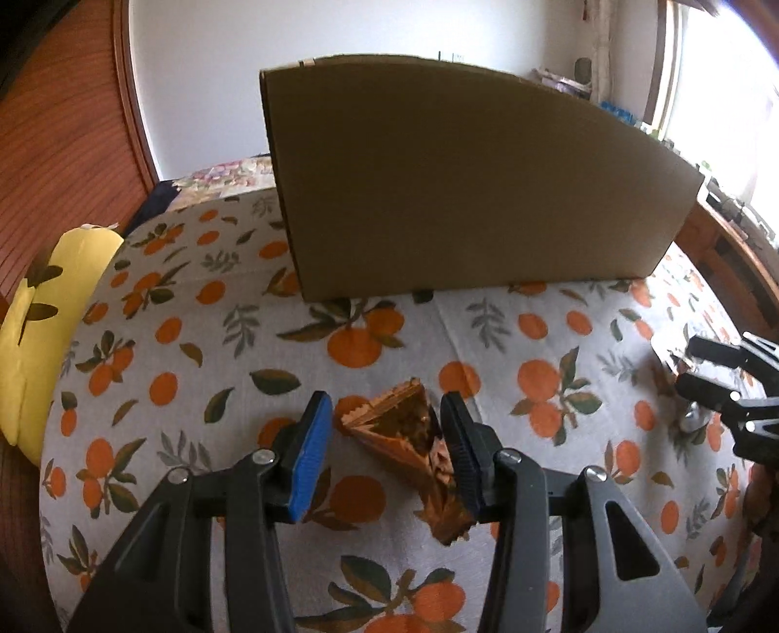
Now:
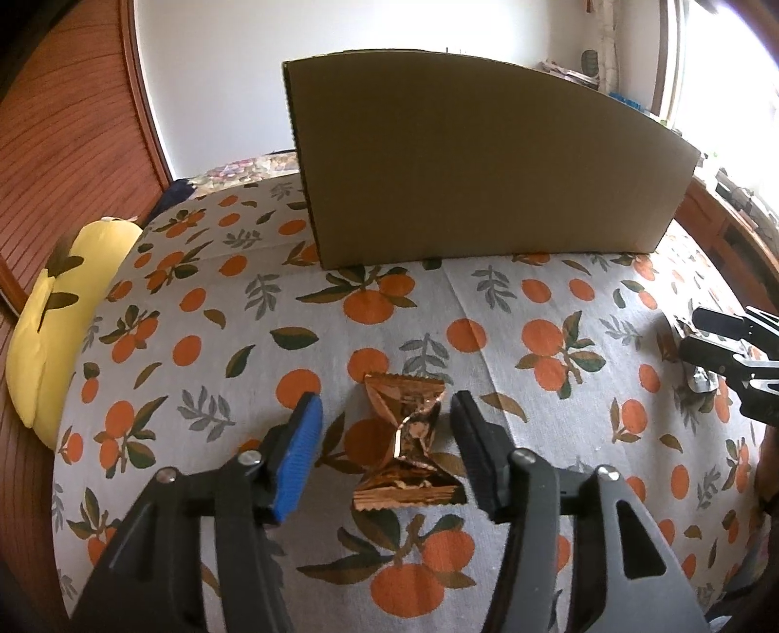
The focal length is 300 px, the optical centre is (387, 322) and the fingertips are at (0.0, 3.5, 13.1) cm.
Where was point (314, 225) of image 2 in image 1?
[294, 254]
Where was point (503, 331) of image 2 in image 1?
[498, 374]
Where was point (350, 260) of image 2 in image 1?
[334, 293]
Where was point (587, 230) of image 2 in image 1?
[585, 256]
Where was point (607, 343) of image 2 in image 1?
[603, 381]
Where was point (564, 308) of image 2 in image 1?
[560, 345]
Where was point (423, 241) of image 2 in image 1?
[413, 271]
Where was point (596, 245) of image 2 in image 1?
[593, 272]
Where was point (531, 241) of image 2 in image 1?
[528, 270]
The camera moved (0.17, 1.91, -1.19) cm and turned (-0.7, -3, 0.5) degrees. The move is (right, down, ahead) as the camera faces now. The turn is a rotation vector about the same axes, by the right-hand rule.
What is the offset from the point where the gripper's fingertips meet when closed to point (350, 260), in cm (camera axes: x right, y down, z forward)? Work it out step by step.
In image 1: (334, 293)
Lens distortion: small
With the camera's turn undone = (334, 293) rotated by (0.7, 3, -0.5) degrees = (350, 290)
Parallax in y = 290 - 260 = 30 px
Pixels from centre = 290 - 322 = -32 px
Depth = (focal length * move down - pixels from centre * move ahead) / parallax = (300 * 1.91 - (-32) * (-1.19)) / 30 = (573 - 38.08) / 30 = 534.92 / 30 = 17.8 cm
Right of the camera = (x - centre x) * depth / focal length = (350 - 387) * 17.8 / 300 = -2.2 cm
Down from the camera = (y - centre y) * depth / focal length = (260 - 322) * 17.8 / 300 = -3.7 cm
Offset = (right, down, depth) - fingertips = (-2.2, -3.7, 17.8) - (0.0, 3.5, 13.1) = (-2.2, -7.2, 4.7) cm
Between the fingers? no
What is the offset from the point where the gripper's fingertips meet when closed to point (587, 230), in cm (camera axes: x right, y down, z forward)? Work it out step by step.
In image 1: (585, 256)
Lens distortion: too large to triangulate
Depth ~ 17.4 cm
Right of the camera ~ 14.6 cm
Down from the camera ~ -6.7 cm
Offset = (right, down, depth) - fingertips = (14.6, -6.7, 17.4) - (0.0, 3.5, 13.1) = (14.6, -10.2, 4.3) cm
Between the fingers? no
